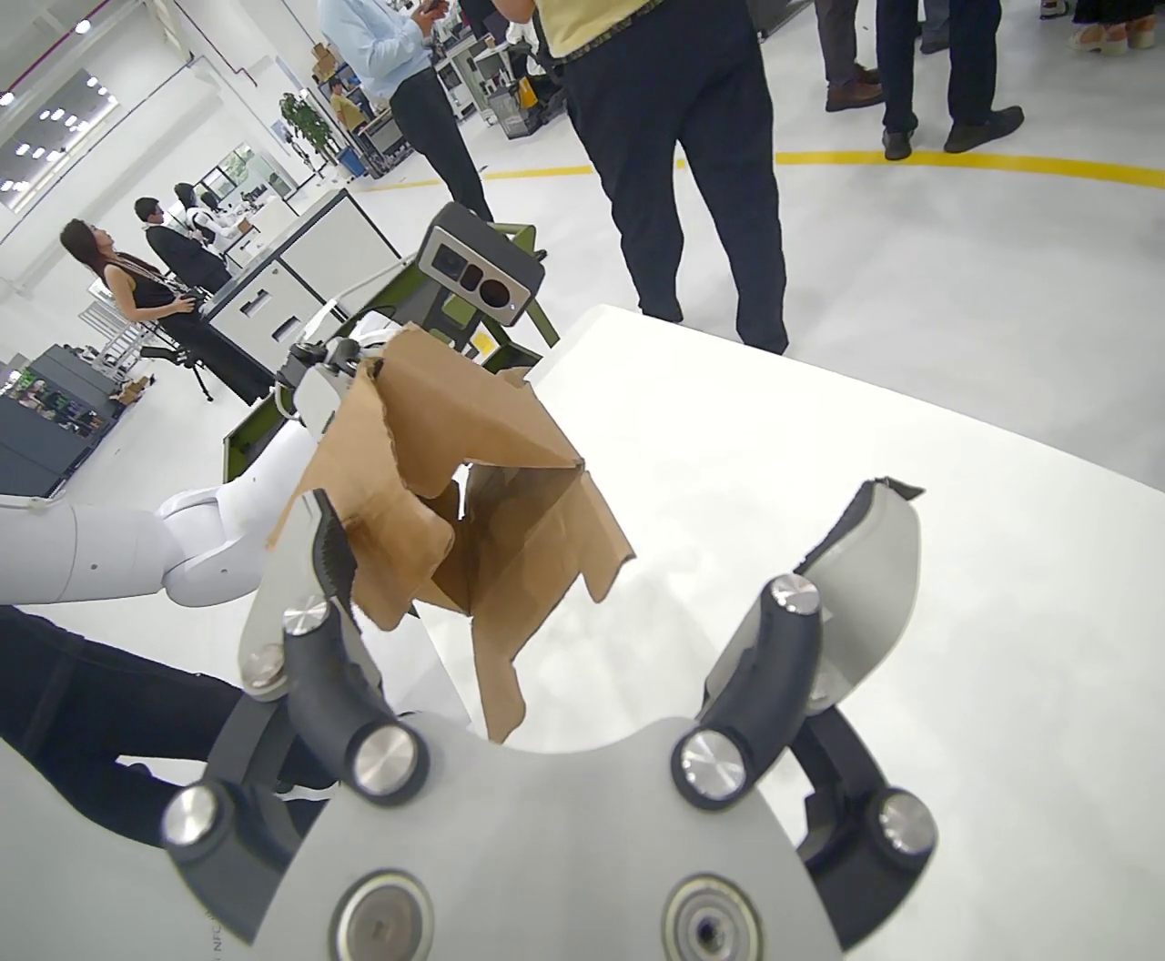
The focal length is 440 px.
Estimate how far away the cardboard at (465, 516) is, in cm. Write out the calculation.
Physical size ≈ 9.5 cm
Edges: (346, 397), (554, 606)
Size in the image = √((554 − 346)² + (606 − 397)²) = 295 px
Depth = focal length × physical size ÷ size in the image = 440 × 9.5 ÷ 295 = 14.2 cm
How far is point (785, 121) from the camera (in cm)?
198.9
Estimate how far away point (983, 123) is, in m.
1.328
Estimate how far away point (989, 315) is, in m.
1.040
